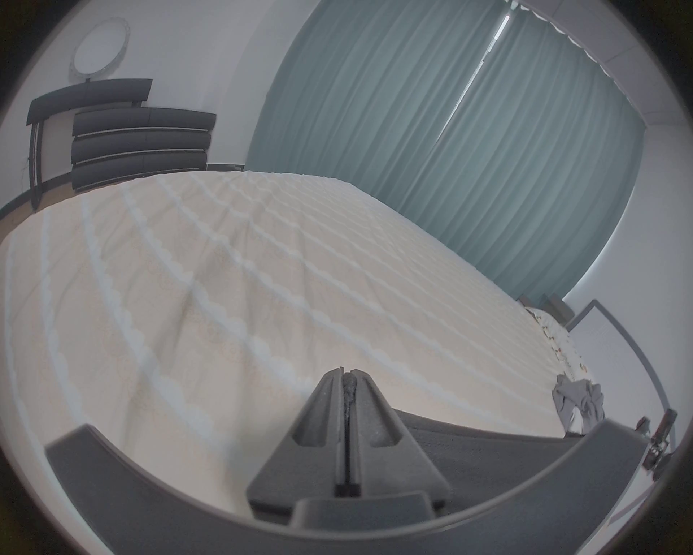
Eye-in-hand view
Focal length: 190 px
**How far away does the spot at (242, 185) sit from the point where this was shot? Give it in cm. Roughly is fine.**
Looks like 39 cm.

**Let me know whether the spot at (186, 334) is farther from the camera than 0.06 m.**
yep

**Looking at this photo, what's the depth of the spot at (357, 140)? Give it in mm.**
It's roughly 1255 mm from the lens.

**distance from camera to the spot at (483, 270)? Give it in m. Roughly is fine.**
I'd estimate 1.28 m.

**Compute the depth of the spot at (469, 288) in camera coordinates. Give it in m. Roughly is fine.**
About 0.59 m from the camera.

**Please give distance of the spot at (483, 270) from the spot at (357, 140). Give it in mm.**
About 1416 mm apart.

